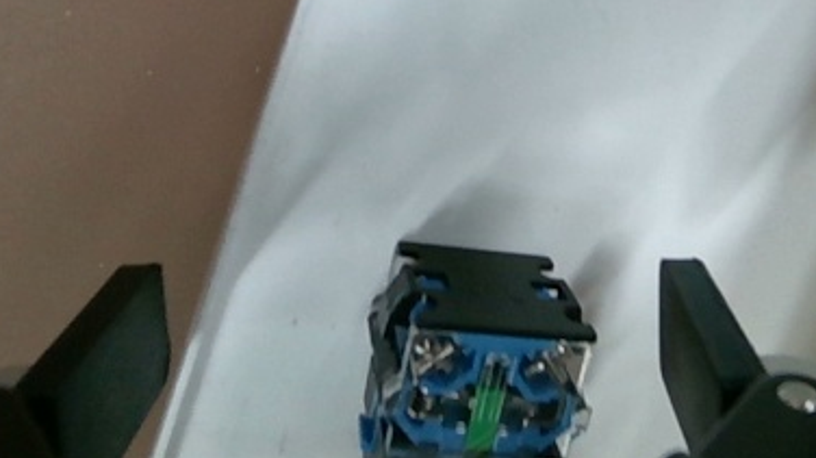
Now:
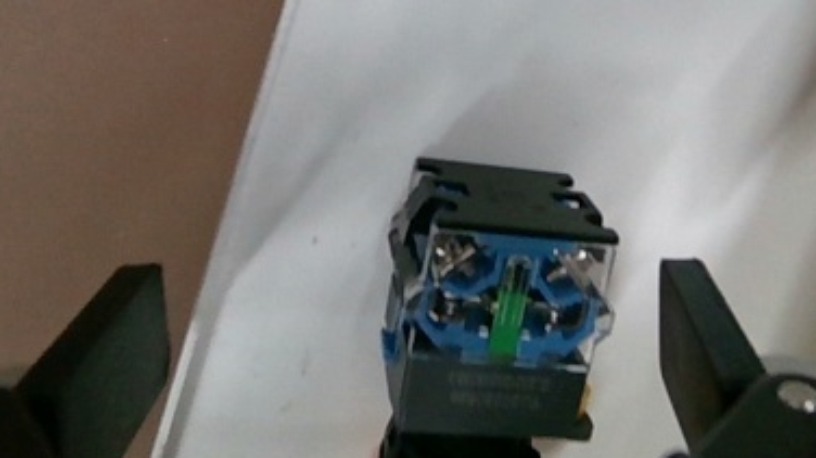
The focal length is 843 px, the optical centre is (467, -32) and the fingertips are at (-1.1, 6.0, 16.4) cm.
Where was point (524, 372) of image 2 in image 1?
out of view
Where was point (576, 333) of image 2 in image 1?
[553, 428]
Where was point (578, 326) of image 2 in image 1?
[555, 422]
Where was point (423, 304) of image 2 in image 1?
[401, 402]
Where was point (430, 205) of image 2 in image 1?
[410, 298]
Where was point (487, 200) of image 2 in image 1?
[466, 294]
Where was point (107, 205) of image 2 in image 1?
[88, 236]
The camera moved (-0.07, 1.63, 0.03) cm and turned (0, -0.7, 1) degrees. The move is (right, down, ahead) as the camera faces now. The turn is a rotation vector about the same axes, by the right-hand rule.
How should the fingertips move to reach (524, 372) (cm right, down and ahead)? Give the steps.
In image 1: out of view, so can't triangulate
Depth ~ 14.5 cm
Right of the camera = (x - centre x) * depth / focal length = (524 - 467) * 14.5 / 843 = 1.0 cm
Down from the camera = (y - centre y) * depth / focal length = (372 - (-32)) * 14.5 / 843 = 6.9 cm
From the fingertips = (right, down, depth) - fingertips = (1.0, 6.9, 14.5) - (-1.1, 6.0, 16.4) = (2.1, 0.9, -1.9) cm
Would closing now pinch that exact spot? maybe
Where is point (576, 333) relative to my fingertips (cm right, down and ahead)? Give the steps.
In image 1: (553, 428)
Lens distortion: small
With the camera's turn undone = (553, 428) rotated by (0, 0.7, -1) degrees = (571, 427)
Disparity in y = 427 - 333 = 94 px
Pixels from centre = 427 - (-32) = 459 px
Depth = (focal length * move down - pixels from centre * move ahead) / disparity = (843 * 1.63 - 459 * 0.03) / 94 = (1374.09 - 13.77) / 94 = 1360.32 / 94 = 14.5 cm
Right of the camera = (x - centre x) * depth / focal length = (576 - 467) * 14.5 / 843 = 1.9 cm
Down from the camera = (y - centre y) * depth / focal length = (333 - (-32)) * 14.5 / 843 = 6.3 cm
From the fingertips = (right, down, depth) - fingertips = (1.9, 6.3, 14.5) - (-1.1, 6.0, 16.4) = (3.0, 0.3, -1.9) cm
Would closing now pinch that exact spot? maybe
